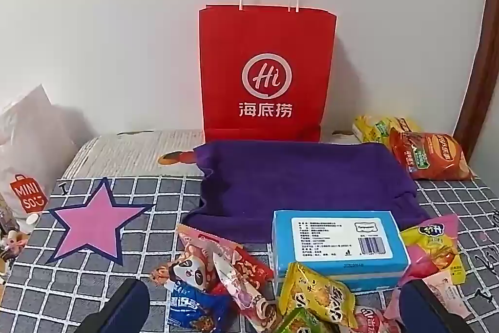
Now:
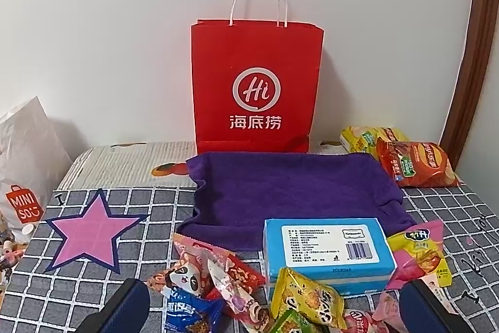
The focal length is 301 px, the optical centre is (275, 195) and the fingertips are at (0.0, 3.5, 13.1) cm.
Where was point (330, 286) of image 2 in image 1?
[341, 282]
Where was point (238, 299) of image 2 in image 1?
[244, 294]
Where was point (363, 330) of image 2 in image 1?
[374, 329]
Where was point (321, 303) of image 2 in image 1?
[331, 300]
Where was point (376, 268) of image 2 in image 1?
[389, 263]
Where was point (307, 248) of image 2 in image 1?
[318, 241]
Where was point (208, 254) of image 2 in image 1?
[214, 247]
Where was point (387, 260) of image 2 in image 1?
[400, 256]
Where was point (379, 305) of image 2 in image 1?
[391, 302]
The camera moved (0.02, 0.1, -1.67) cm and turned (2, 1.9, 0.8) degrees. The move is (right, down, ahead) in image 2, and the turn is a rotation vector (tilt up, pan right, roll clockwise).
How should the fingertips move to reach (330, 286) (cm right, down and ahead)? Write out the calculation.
Match in image 1: (341, 282)
Lens distortion: small
Corrected for the turn = (341, 282) rotated by (-2, -1.9, -0.8) degrees = (333, 292)
Disparity in y = 292 - 286 = 6 px, too small to triangulate
Depth: about 33.7 cm
Right of the camera: about 6.4 cm
Down from the camera: about 10.6 cm
Offset = (right, down, depth) - fingertips = (6.4, 10.6, 33.7) - (0.0, 3.5, 13.1) = (6.4, 7.1, 20.6) cm
Between the fingers? no
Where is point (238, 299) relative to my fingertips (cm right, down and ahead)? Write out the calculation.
Match in image 1: (244, 294)
Lens distortion: small
Corrected for the turn = (244, 294) rotated by (-2, -1.9, -0.8) degrees = (235, 307)
Disparity in y = 307 - 299 = 8 px, too small to triangulate
Depth: about 29.9 cm
Right of the camera: about -3.9 cm
Down from the camera: about 10.8 cm
Offset = (right, down, depth) - fingertips = (-3.9, 10.8, 29.9) - (0.0, 3.5, 13.1) = (-3.9, 7.3, 16.8) cm
Between the fingers? no
